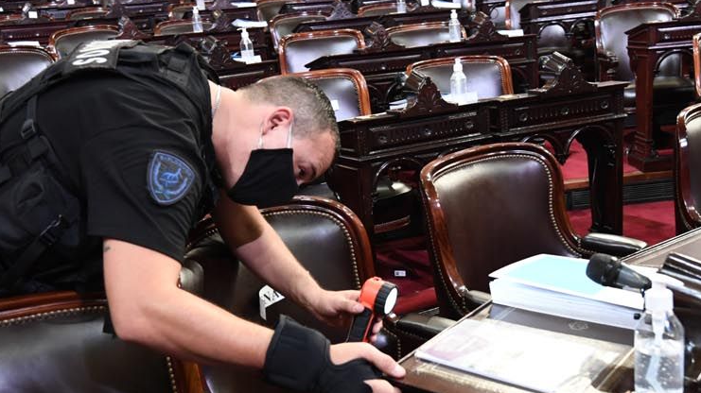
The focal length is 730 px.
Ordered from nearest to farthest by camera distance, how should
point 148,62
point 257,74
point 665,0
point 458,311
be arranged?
point 148,62 → point 458,311 → point 257,74 → point 665,0

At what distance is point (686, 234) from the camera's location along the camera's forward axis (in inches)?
59.7

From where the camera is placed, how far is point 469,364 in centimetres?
97

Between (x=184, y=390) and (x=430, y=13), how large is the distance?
14.1 feet

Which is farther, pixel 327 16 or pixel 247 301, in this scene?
pixel 327 16

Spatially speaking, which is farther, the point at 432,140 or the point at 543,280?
the point at 432,140

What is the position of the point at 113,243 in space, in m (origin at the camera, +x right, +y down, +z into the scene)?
(-0.31, 0.06, 0.95)

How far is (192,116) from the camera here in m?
1.12

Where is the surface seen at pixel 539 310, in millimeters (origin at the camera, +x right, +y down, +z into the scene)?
(297, 180, 1144)

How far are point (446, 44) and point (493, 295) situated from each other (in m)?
2.78

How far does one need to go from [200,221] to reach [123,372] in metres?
0.44

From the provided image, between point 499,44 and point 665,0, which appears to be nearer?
point 499,44

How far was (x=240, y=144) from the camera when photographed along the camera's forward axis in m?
1.21

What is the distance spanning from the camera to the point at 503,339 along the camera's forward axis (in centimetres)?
105

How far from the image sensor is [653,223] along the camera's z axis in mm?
3333

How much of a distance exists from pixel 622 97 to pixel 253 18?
3.51 m

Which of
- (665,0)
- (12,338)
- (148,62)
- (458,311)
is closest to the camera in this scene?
(12,338)

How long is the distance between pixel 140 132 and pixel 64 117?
152mm

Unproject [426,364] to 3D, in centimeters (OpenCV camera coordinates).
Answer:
(10, 23, 100)

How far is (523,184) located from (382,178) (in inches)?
44.5

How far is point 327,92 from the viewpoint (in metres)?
2.92

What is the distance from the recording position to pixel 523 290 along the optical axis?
1156 mm

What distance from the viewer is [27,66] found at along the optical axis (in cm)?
343
